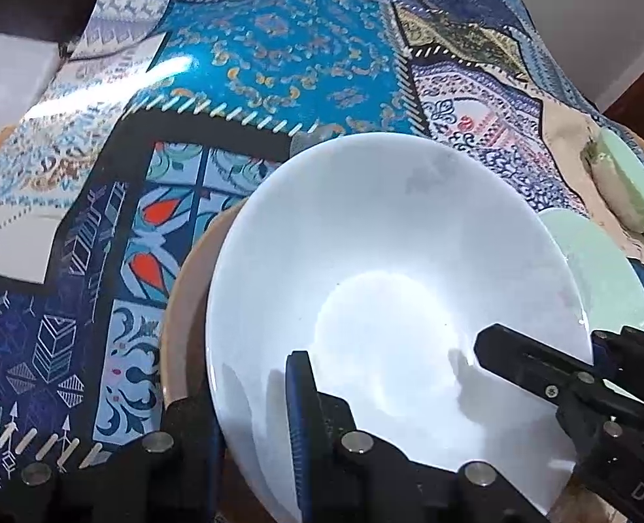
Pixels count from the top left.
The depth of the surface at 534,231 is 0.135 m.
In this image, the depth of the surface at 74,403 is roughly 0.127 m.
The depth of the surface at 412,329 is 0.143 m.
The surface at 397,361 is at a depth of 0.137 m.
